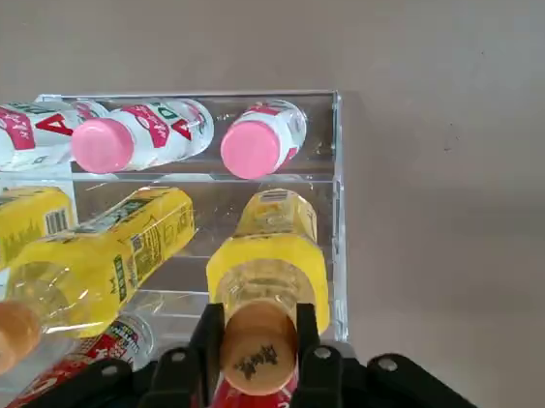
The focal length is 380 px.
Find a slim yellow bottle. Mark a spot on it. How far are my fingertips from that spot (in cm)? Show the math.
Where the fingertips would meet: at (262, 319), depth ≈ 15.6 cm
Slim yellow bottle: at (72, 278), depth ≈ 21.3 cm
Forward = object depth - fingertip depth = 21.3 - 15.6 = 5.7 cm
Right of the fingertips ≈ -11.2 cm
Down from the fingertips ≈ -0.3 cm
Total distance = √(forward² + right² + down²) = √(5.7² + (-11.2)² + (-0.3)²) = 12.6 cm
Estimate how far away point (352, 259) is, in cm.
47.5
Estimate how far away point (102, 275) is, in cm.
22.5
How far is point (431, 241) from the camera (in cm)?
45.9
